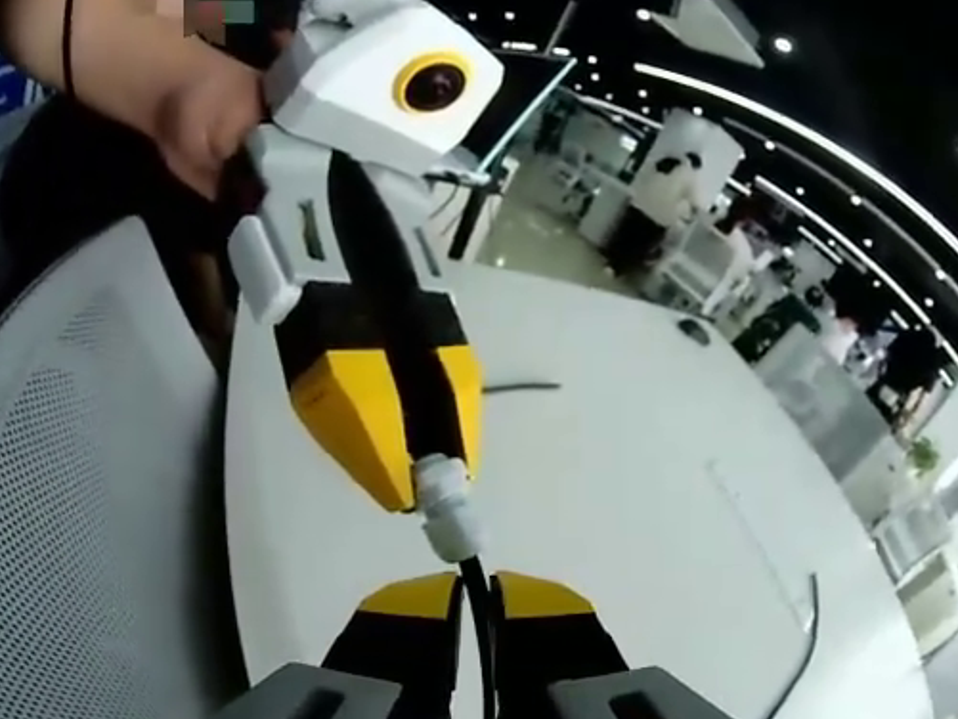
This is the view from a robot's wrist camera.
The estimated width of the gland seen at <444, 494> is 1.4 cm.
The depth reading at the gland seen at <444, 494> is 10.9 cm.
